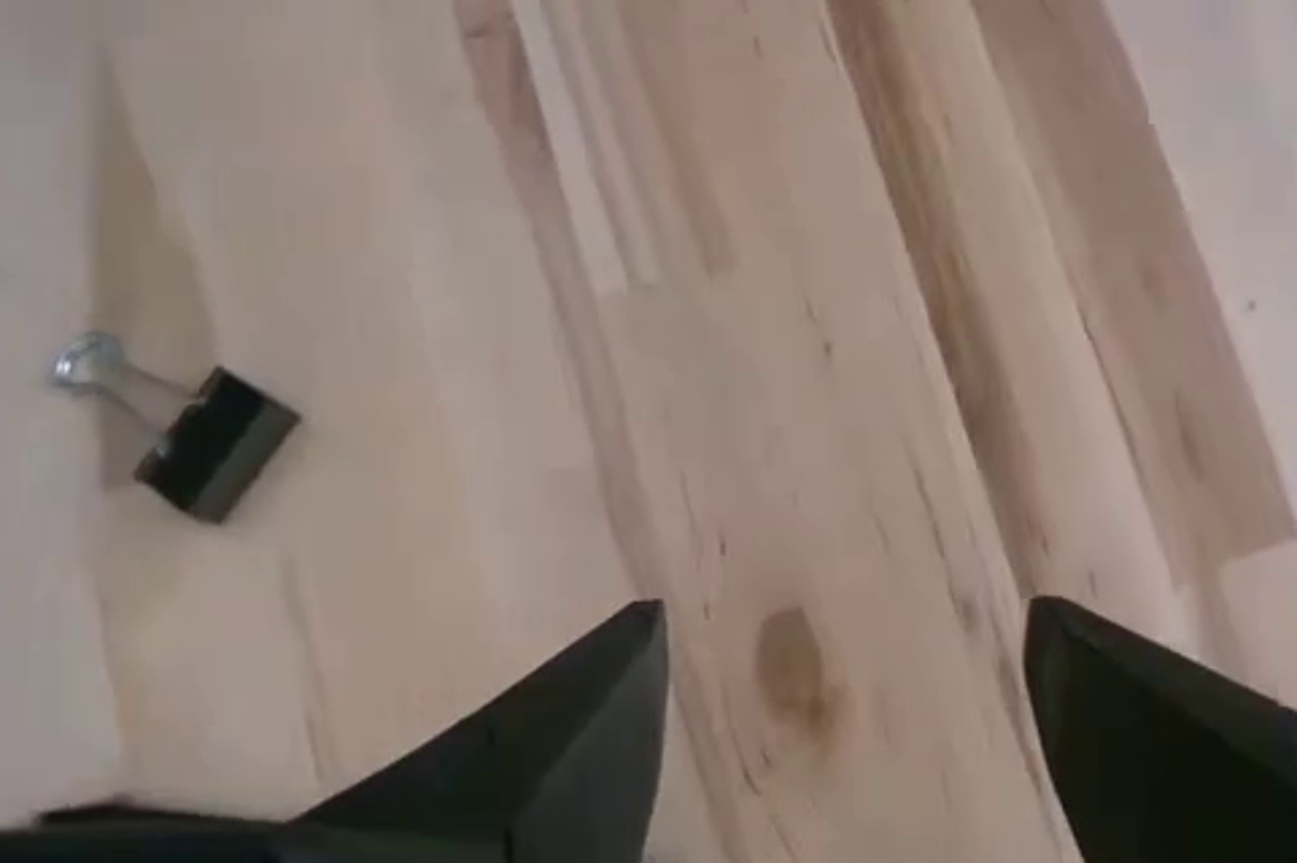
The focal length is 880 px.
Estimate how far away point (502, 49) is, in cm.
23.8
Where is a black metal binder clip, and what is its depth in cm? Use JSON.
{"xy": [211, 451], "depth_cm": 20.2}
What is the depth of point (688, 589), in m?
0.223
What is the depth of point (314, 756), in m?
0.205
